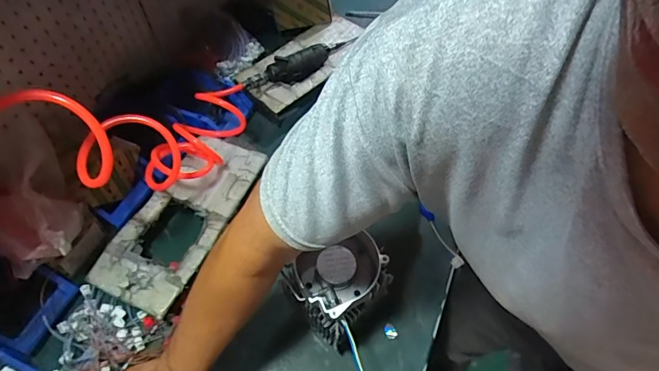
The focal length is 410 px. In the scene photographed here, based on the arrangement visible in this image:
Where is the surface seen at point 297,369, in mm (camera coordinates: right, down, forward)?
(-49, 288, 650)

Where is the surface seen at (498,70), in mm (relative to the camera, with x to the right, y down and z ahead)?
(79, -54, 193)

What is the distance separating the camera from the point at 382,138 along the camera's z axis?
0.803 ft

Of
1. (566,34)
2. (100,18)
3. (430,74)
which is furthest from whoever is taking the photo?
(100,18)

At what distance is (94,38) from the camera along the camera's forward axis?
0.805 m

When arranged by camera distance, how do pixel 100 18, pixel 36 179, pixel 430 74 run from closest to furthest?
pixel 430 74 → pixel 36 179 → pixel 100 18

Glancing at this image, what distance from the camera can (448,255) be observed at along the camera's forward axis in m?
0.730

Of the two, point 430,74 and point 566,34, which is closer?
point 566,34

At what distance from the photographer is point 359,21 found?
111.6 cm

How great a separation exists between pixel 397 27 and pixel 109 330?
660 mm

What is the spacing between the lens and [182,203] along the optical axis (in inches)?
29.37

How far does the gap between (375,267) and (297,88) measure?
490 millimetres

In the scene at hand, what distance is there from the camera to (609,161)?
19.1cm

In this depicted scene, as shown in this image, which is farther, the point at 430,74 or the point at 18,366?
the point at 18,366

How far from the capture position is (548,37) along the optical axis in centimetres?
18.3

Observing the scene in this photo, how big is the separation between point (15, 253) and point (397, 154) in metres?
0.623

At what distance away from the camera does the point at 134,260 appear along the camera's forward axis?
67.8cm

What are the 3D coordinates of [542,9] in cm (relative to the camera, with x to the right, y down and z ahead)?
(9.2, -7.6, 17.9)

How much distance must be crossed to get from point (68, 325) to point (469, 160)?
2.276ft

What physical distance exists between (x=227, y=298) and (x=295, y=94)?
563mm

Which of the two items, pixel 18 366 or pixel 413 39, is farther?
pixel 18 366

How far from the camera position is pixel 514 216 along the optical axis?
269 millimetres

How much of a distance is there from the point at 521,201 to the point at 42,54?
2.594 feet
